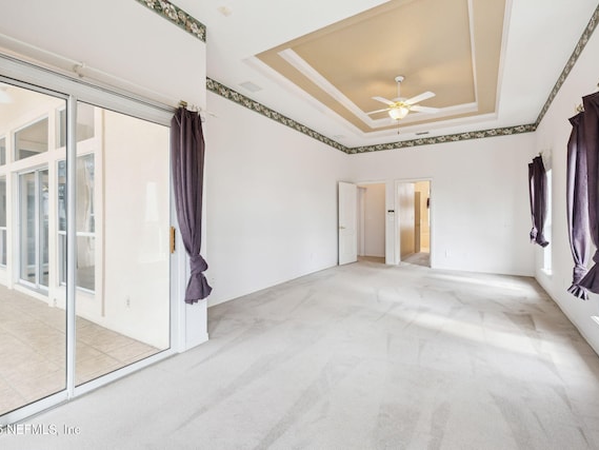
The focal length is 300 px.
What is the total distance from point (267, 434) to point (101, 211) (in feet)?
8.78

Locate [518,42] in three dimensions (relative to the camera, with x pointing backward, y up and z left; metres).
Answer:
(-3.09, 1.86, -2.24)

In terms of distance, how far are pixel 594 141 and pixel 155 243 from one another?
12.1ft

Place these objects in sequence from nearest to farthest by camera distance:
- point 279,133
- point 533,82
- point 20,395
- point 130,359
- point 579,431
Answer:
point 579,431 → point 20,395 → point 130,359 → point 533,82 → point 279,133

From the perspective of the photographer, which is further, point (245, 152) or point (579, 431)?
point (245, 152)

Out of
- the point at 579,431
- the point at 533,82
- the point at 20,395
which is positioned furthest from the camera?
the point at 533,82

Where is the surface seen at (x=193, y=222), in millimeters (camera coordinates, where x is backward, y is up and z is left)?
(-2636, 18, 925)

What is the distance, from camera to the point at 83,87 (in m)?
2.09

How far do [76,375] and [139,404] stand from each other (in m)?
0.68

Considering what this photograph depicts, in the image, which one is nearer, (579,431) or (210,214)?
(579,431)

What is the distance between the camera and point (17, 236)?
2810 mm

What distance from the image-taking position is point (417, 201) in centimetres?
1045

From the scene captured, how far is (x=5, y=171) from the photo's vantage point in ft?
7.86

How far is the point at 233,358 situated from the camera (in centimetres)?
260

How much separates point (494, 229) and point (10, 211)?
757 centimetres

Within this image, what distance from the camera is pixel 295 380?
88.8 inches

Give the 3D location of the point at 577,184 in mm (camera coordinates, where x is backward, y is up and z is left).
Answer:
(-2574, 341, -2375)

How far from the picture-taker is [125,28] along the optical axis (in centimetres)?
230

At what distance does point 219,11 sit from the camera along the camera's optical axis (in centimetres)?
272

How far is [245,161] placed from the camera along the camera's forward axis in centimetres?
466

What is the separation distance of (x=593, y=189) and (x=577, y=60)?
193 cm

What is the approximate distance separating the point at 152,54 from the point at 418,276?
5553 millimetres

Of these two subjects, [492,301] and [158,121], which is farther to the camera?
[492,301]
